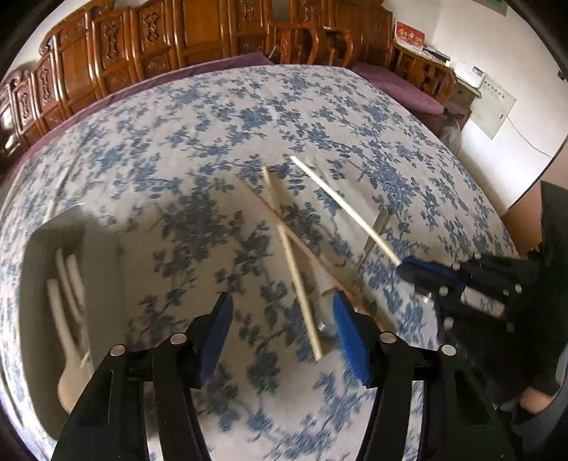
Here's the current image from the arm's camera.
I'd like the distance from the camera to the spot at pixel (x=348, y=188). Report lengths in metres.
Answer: 0.227 m
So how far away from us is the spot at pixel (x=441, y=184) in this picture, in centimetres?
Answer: 25.4 cm
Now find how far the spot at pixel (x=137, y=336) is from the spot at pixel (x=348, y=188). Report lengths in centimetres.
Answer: 25.2 cm
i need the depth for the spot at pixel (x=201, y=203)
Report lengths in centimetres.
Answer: 20.2 cm
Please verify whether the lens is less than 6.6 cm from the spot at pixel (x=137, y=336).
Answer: no
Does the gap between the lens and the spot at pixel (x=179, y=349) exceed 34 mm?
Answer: yes
